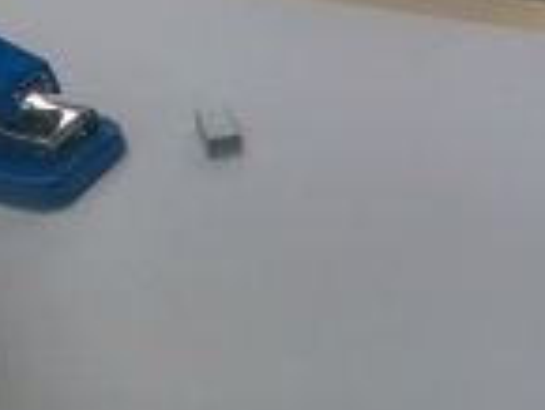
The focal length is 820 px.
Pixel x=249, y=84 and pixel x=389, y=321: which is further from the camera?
pixel x=249, y=84
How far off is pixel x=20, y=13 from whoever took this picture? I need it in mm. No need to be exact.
410
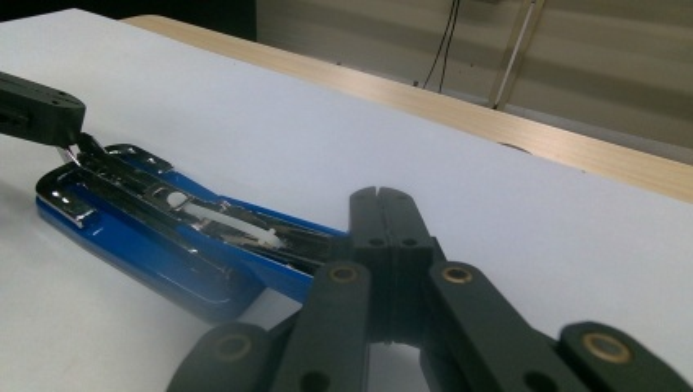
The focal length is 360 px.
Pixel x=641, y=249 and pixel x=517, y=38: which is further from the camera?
pixel x=517, y=38
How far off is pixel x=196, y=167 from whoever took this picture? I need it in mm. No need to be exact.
219
